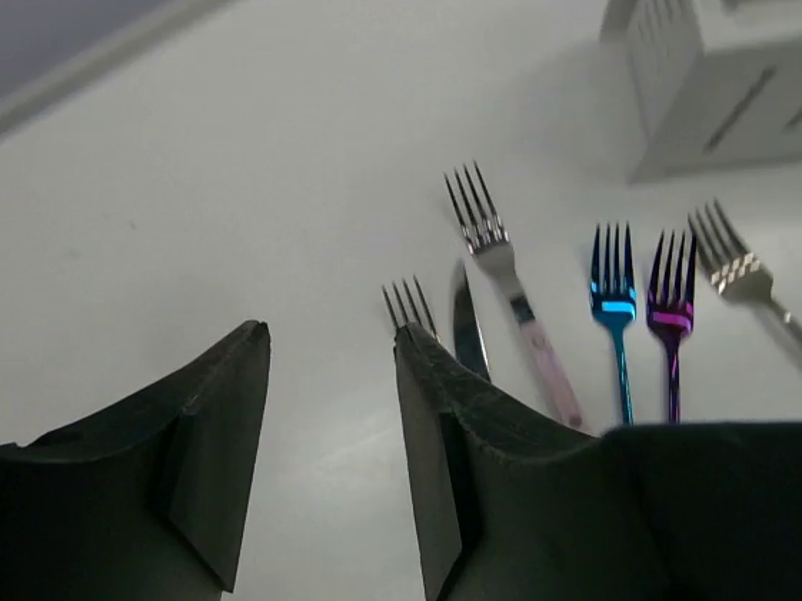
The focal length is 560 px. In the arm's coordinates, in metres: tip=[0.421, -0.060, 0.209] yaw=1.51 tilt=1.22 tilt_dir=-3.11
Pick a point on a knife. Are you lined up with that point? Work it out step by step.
Knife: pixel (466, 332)
Going straight down, the gripper lands at: (422, 394)
Error right in the picture ~ 0.029 m
Error up in the picture ~ 0.036 m
Picture right, in the arm's axes = (cos(yaw), sin(yaw)) = (cos(1.51), sin(1.51)) = (0.061, 0.998)
Picture up, in the arm's axes = (-sin(yaw), cos(yaw)) = (-0.998, 0.061)
Move = error right * picture right + error up * picture up = 0.029 * (0.061, 0.998) + 0.036 * (-0.998, 0.061) = (-0.034, 0.031) m
Target = tip + move = (0.421, -0.060) + (-0.034, 0.031) = (0.387, -0.029) m
Length of the move = sqrt((-0.034)**2 + 0.031**2) = 0.046 m
Lined up (within 0.02 m)? 0.046 >= 0.02, so no
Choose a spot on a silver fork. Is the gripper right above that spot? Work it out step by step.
Silver fork: pixel (736, 272)
Going straight down, the gripper lands at: (422, 394)
Error right in the picture ~ 0.180 m
Error up in the picture ~ 0.060 m
Picture right, in the arm's axes = (cos(yaw), sin(yaw)) = (cos(1.51), sin(1.51)) = (0.061, 0.998)
Picture up, in the arm's axes = (-sin(yaw), cos(yaw)) = (-0.998, 0.061)
Move = error right * picture right + error up * picture up = 0.180 * (0.061, 0.998) + 0.060 * (-0.998, 0.061) = (-0.049, 0.183) m
Target = tip + move = (0.421, -0.060) + (-0.049, 0.183) = (0.372, 0.123) m
Length of the move = sqrt((-0.049)**2 + 0.183**2) = 0.189 m
Lined up (within 0.02 m)? 0.189 >= 0.02, so no
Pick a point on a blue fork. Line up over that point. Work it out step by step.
Blue fork: pixel (612, 296)
Going straight down, the gripper lands at: (422, 394)
Error right in the picture ~ 0.112 m
Error up in the picture ~ 0.051 m
Picture right, in the arm's axes = (cos(yaw), sin(yaw)) = (cos(1.51), sin(1.51)) = (0.061, 0.998)
Picture up, in the arm's axes = (-sin(yaw), cos(yaw)) = (-0.998, 0.061)
Move = error right * picture right + error up * picture up = 0.112 * (0.061, 0.998) + 0.051 * (-0.998, 0.061) = (-0.044, 0.115) m
Target = tip + move = (0.421, -0.060) + (-0.044, 0.115) = (0.377, 0.055) m
Length of the move = sqrt((-0.044)**2 + 0.115**2) = 0.123 m
Lined up already (within 0.02 m)? 0.123 >= 0.02, so no
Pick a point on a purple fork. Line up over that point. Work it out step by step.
Purple fork: pixel (669, 308)
Going straight down, the gripper lands at: (422, 394)
Error right in the picture ~ 0.142 m
Error up in the picture ~ 0.043 m
Picture right, in the arm's axes = (cos(yaw), sin(yaw)) = (cos(1.51), sin(1.51)) = (0.061, 0.998)
Picture up, in the arm's axes = (-sin(yaw), cos(yaw)) = (-0.998, 0.061)
Move = error right * picture right + error up * picture up = 0.142 * (0.061, 0.998) + 0.043 * (-0.998, 0.061) = (-0.034, 0.144) m
Target = tip + move = (0.421, -0.060) + (-0.034, 0.144) = (0.387, 0.084) m
Length of the move = sqrt((-0.034)**2 + 0.144**2) = 0.148 m
Lined up already (within 0.02 m)? 0.148 >= 0.02, so no
